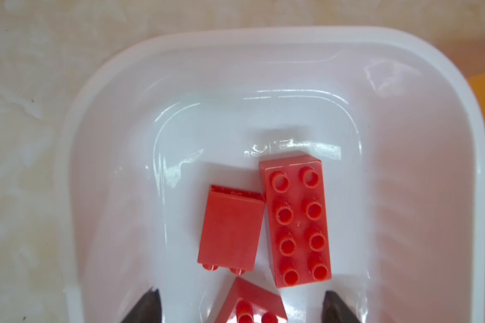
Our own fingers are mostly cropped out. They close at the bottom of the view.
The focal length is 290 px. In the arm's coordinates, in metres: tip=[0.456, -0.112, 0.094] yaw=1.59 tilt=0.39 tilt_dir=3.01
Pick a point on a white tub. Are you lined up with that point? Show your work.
White tub: at (280, 38)
Going straight down, the gripper lands at: (231, 230)
Error right in the image ≈ 0.015 m
Error up in the image ≈ 0.085 m
Image right, in the arm's axes = (cos(yaw), sin(yaw)) = (cos(1.59), sin(1.59)) = (-0.019, 1.000)
Image up, in the arm's axes = (-sin(yaw), cos(yaw)) = (-1.000, -0.019)
Move = error right × image right + error up × image up = 0.015 × (-0.019, 1.000) + 0.085 × (-1.000, -0.019) = (-0.085, 0.013) m
Target = tip + move = (0.456, -0.112) + (-0.085, 0.013) = (0.371, -0.099) m
Distance to move = √((-0.085)² + 0.013²) = 0.086 m
Lined up (within 0.02 m)? 0.086 ≥ 0.02, so no
